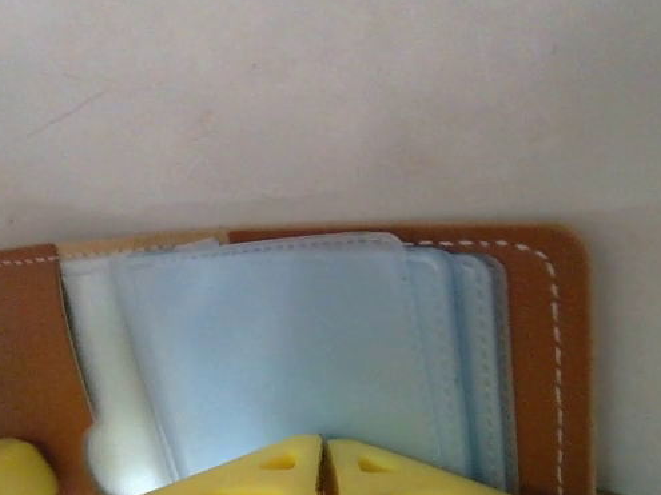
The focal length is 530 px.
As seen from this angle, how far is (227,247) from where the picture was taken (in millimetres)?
91

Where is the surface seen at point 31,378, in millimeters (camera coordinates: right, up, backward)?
(-68, -30, -116)

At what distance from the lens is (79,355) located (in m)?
0.112

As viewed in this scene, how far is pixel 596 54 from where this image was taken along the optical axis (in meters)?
0.062

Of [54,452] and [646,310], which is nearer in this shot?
[646,310]

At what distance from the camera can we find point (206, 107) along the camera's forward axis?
9.1 cm

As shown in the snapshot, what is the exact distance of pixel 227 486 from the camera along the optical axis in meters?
0.070

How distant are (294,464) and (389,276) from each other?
0.032 metres

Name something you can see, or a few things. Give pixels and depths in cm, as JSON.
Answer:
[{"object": "faintly scuffed white tabletop", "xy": [299, 75], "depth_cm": 8.1}, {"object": "fanned sleeves", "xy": [286, 354], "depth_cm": 8.7}]

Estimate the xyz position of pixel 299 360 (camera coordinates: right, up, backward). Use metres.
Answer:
(-0.005, -0.019, -0.087)

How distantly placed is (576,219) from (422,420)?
0.036m

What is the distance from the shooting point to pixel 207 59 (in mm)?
88

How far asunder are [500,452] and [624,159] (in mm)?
43

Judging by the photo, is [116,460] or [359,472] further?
[116,460]

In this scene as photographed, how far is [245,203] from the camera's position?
0.092 meters

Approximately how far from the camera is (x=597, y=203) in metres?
0.066

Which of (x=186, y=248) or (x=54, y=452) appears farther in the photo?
(x=54, y=452)

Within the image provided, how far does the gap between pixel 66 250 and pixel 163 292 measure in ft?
0.085
